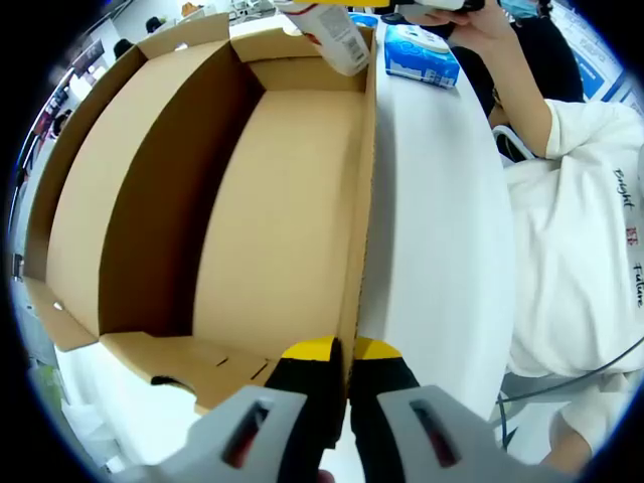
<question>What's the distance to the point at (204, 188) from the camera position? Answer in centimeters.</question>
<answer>17.1 cm</answer>
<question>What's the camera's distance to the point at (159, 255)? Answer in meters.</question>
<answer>0.124 m</answer>
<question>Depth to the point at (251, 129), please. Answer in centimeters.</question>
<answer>19.0 cm</answer>
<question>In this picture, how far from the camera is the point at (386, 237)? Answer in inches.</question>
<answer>6.5 in</answer>
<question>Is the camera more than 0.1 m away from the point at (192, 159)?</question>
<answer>yes</answer>
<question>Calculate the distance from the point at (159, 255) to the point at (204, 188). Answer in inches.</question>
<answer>3.1 in</answer>
